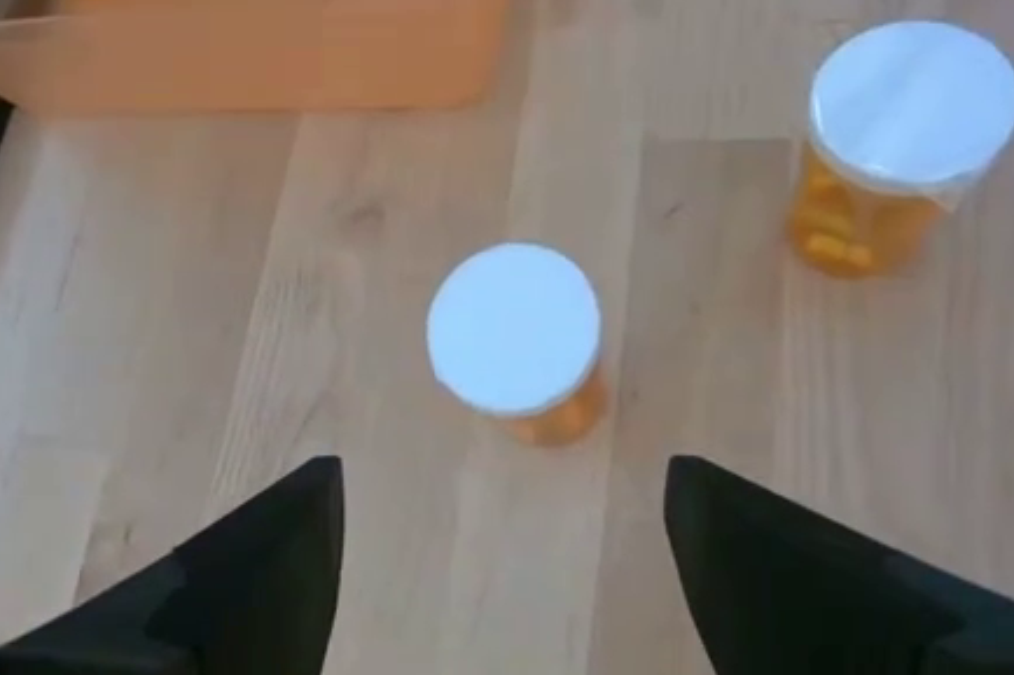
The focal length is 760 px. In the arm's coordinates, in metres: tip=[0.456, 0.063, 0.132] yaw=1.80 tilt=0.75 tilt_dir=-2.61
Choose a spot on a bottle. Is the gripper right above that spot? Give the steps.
Bottle: pixel (914, 99)
Where the gripper would land: (591, 572)
Error right in the picture ≈ 0.089 m
Error up in the picture ≈ 0.101 m
Picture right, in the arm's axes = (cos(yaw), sin(yaw)) = (cos(1.80), sin(1.80)) = (-0.227, 0.974)
Picture up, in the arm's axes = (-sin(yaw), cos(yaw)) = (-0.974, -0.227)
Move = error right · picture right + error up · picture up = 0.089 · (-0.227, 0.974) + 0.101 · (-0.974, -0.227) = (-0.119, 0.064) m
Target = tip + move = (0.456, 0.063) + (-0.119, 0.064) = (0.337, 0.127) m
Distance to move = √((-0.119)² + 0.064²) = 0.135 m
Lined up (within 0.02 m)? 0.135 ≥ 0.02, so no
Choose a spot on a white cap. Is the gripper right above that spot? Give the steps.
White cap: pixel (515, 309)
Where the gripper would land: (591, 572)
Error right in the picture ≈ -0.009 m
Error up in the picture ≈ 0.060 m
Picture right, in the arm's axes = (cos(yaw), sin(yaw)) = (cos(1.80), sin(1.80)) = (-0.227, 0.974)
Picture up, in the arm's axes = (-sin(yaw), cos(yaw)) = (-0.974, -0.227)
Move = error right · picture right + error up · picture up = -0.009 · (-0.227, 0.974) + 0.060 · (-0.974, -0.227) = (-0.056, -0.022) m
Target = tip + move = (0.456, 0.063) + (-0.056, -0.022) = (0.400, 0.041) m
Distance to move = √((-0.056)² + (-0.022)²) = 0.060 m
Lined up (within 0.02 m)? 0.060 ≥ 0.02, so no
